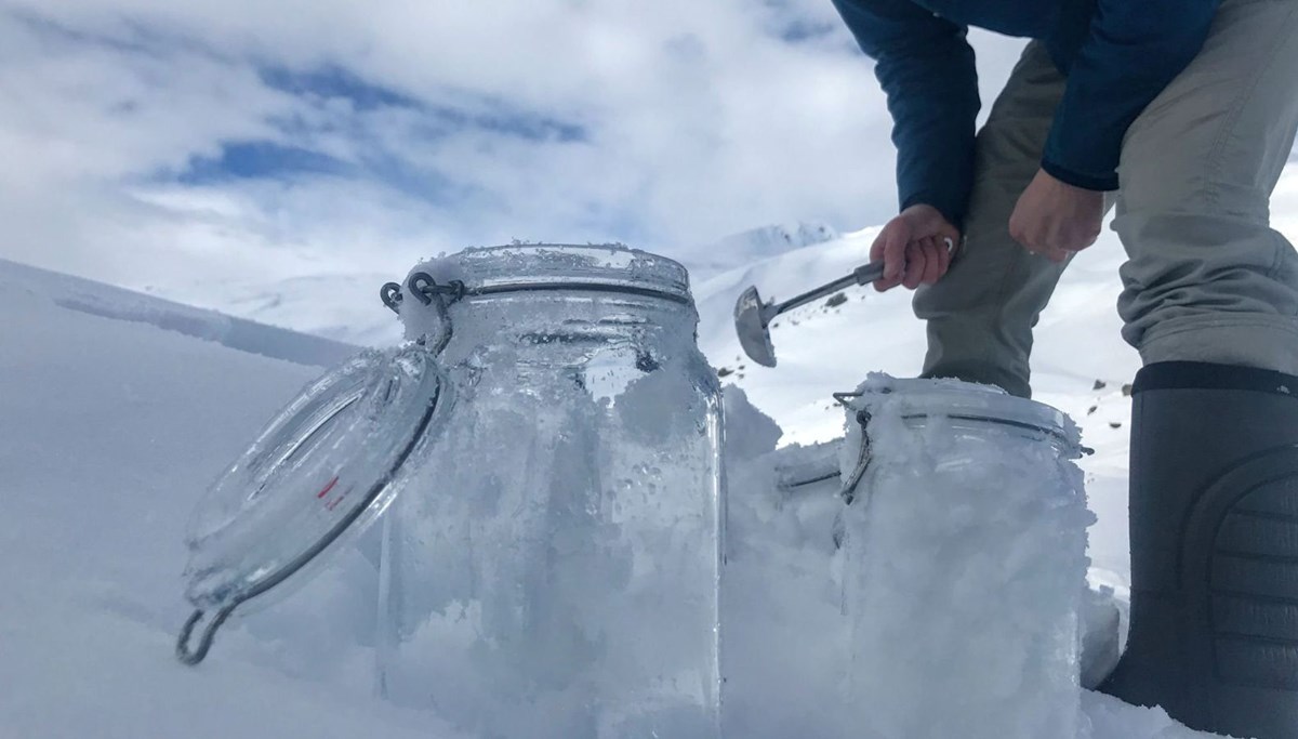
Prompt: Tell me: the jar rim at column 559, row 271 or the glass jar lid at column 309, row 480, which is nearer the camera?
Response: The glass jar lid

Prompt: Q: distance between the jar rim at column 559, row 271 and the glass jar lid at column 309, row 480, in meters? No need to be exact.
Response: 0.13 m

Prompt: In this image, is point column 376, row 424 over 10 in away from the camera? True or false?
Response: True

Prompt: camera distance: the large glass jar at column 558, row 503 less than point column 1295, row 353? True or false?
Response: True

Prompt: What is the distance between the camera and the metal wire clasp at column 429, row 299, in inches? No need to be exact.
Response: 18 in

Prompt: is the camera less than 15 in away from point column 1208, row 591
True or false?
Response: False

